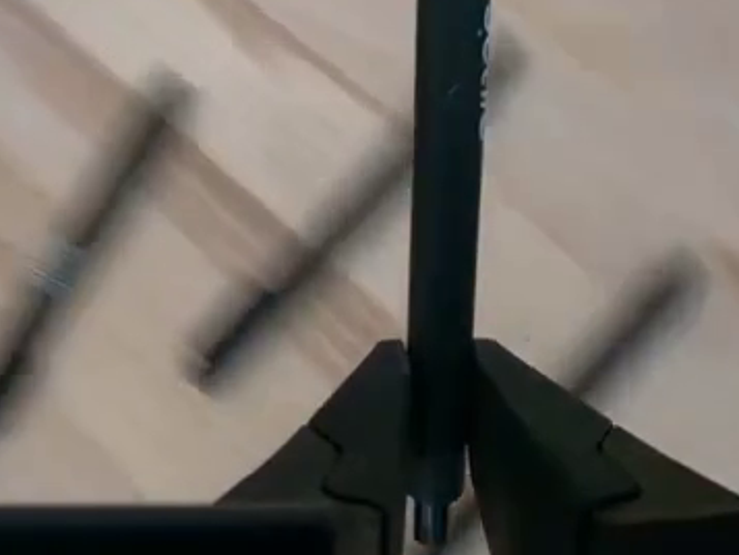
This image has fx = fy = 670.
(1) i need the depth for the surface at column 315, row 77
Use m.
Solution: about 0.212 m
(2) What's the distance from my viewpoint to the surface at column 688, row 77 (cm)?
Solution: about 19.2 cm
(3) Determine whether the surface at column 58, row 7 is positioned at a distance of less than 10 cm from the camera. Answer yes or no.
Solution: no
